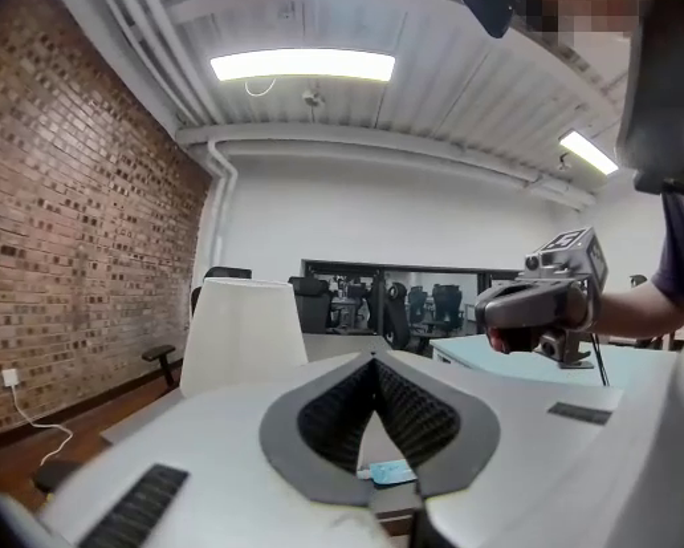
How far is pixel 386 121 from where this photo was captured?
1.839 metres

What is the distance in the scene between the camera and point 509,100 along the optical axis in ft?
3.626

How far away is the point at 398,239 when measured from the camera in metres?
2.220

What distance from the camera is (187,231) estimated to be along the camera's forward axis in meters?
2.016

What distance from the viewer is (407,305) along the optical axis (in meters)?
2.502

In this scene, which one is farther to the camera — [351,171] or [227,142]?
[351,171]

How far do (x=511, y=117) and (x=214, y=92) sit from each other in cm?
322.1

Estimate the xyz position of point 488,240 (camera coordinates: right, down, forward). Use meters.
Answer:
(1.949, -0.412, 2.229)

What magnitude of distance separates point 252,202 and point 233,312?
2357mm

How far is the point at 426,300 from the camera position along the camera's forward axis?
2513 mm

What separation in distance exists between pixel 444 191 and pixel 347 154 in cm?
139.4

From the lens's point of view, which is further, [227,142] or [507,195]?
[507,195]

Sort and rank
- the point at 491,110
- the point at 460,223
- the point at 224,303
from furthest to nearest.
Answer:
the point at 460,223 > the point at 491,110 > the point at 224,303

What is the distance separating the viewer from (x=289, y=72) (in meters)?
0.875

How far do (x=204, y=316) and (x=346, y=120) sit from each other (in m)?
2.449

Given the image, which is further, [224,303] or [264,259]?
[264,259]

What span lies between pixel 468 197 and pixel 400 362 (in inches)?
116.11

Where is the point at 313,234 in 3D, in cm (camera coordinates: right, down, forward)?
(-32.2, -44.0, 220.5)

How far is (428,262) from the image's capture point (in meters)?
2.208

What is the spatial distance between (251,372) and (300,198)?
7.444ft

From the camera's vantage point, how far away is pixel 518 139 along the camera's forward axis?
5.091 ft

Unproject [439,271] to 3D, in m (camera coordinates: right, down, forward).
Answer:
(1.305, -0.018, 2.499)

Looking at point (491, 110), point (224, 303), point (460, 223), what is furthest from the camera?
point (460, 223)
